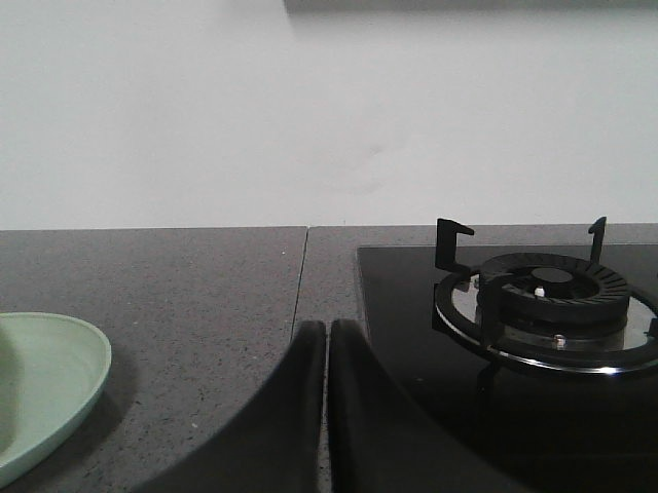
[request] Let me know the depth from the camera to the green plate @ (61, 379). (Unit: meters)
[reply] 0.310 meters
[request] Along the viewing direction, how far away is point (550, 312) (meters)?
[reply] 0.348 meters
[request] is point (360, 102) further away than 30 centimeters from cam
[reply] Yep
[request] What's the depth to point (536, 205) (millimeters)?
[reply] 665 millimeters
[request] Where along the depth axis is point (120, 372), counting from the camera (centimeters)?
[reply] 32.8 centimeters
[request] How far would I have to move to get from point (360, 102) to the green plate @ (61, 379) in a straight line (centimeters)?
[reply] 45.6 centimeters
